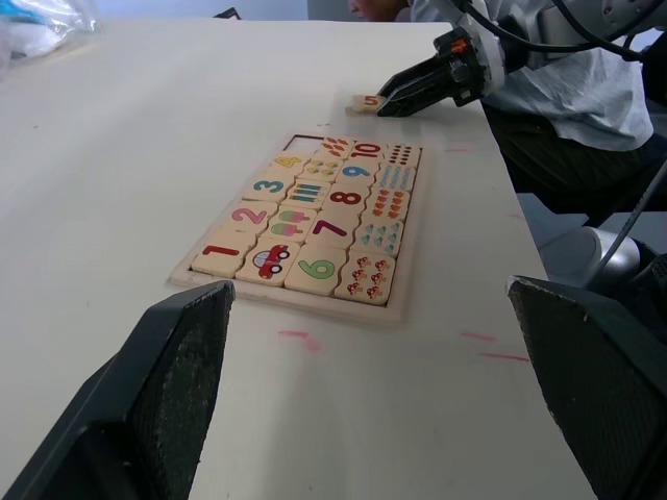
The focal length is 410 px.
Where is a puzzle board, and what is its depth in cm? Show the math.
Location: (316, 236)
Opposite edges: (229, 204), (416, 237)
Size in the image = √((416 − 229)² + (237 − 204)²) = 190 px
Real size ≈ 12.7 cm
Depth = focal length × real size ÷ size in the image = 410 × 12.7 ÷ 190 = 27.4 cm
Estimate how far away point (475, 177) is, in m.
0.311
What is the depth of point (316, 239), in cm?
24.9
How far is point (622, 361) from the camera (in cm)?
6.4
